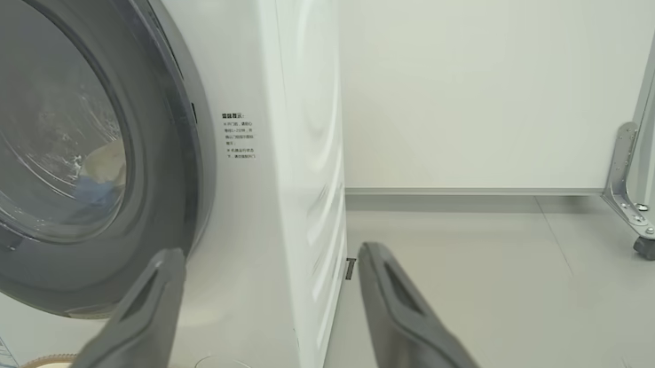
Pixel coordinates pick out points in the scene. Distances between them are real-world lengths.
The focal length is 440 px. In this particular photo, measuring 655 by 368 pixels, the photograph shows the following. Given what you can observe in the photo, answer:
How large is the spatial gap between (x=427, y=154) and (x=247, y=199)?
2.312ft

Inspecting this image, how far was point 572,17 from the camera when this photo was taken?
3.070 ft

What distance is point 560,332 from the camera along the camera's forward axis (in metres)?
0.774

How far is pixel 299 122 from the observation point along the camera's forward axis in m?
0.492

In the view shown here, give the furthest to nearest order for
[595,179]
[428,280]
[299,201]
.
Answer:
[595,179], [428,280], [299,201]

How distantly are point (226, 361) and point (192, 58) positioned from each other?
395mm

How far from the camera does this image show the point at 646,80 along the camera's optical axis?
0.983m

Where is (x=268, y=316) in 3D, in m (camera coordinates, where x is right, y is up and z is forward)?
(-0.071, -0.159, 0.517)

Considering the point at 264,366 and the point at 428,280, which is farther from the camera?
the point at 428,280

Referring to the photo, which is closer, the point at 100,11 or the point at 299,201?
the point at 100,11

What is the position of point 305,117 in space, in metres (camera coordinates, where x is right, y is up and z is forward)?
(-0.027, 0.078, 0.529)

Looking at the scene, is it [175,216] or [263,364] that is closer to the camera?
[175,216]

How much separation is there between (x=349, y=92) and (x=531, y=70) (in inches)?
14.89

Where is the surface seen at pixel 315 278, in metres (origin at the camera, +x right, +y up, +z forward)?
(-0.018, -0.135, 0.618)

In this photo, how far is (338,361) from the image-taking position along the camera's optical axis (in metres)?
0.727

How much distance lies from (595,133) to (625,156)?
87 millimetres

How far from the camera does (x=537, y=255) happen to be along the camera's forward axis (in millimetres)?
980

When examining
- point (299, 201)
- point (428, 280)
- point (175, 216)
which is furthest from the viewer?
point (428, 280)

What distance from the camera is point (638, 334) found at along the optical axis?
29.97 inches

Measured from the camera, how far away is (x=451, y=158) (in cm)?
107.5

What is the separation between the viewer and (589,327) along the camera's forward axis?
780 millimetres

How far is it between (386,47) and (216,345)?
708mm

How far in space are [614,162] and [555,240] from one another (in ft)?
0.732
